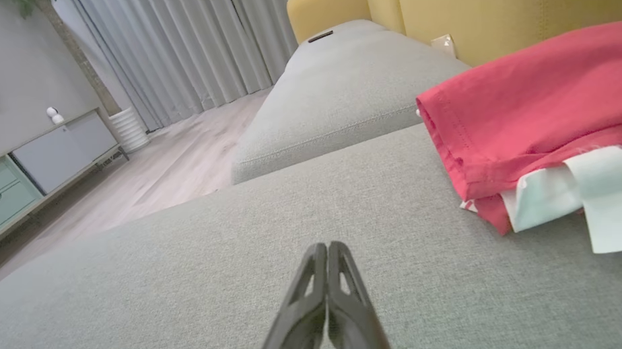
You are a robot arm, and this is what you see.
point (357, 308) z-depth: 0.072m.
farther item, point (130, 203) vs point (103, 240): Point (130, 203).
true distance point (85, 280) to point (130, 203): 1.741m.
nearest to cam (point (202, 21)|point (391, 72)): Point (391, 72).
